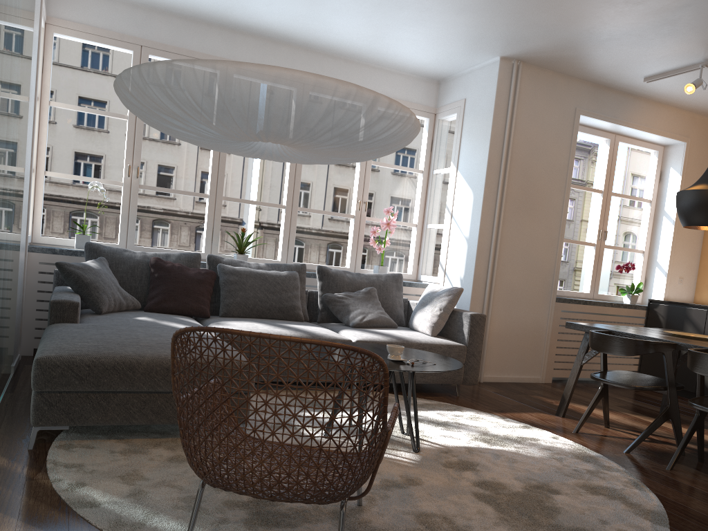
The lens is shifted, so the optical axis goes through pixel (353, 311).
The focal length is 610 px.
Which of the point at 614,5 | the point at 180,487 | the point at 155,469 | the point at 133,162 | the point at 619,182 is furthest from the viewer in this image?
the point at 619,182

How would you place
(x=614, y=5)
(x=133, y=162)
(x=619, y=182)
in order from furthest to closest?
(x=619, y=182) → (x=133, y=162) → (x=614, y=5)

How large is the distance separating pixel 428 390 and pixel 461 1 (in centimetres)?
282

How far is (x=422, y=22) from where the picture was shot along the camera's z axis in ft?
15.1

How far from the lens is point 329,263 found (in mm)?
54977

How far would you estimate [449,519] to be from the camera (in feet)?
7.65

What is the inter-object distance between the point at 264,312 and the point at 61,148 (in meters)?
59.2

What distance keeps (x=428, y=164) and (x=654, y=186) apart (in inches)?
95.6

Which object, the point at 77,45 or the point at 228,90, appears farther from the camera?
the point at 77,45

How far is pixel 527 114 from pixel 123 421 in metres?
4.26

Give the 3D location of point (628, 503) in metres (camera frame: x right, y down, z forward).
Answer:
(1.21, 0.85, 2.70)

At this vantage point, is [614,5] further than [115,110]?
No

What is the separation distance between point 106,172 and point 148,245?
301 inches

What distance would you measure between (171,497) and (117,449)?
593 mm

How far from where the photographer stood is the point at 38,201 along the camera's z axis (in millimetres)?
4702

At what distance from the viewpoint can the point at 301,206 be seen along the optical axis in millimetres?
54966

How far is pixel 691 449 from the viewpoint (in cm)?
384

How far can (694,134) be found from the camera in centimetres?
621

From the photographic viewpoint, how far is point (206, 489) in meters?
2.35

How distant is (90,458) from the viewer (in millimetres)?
2557

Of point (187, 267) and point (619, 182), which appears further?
point (619, 182)

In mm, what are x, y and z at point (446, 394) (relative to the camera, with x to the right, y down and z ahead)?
(715, 643, 4735)

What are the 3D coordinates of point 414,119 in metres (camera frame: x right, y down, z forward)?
(0.28, -0.87, 2.79)
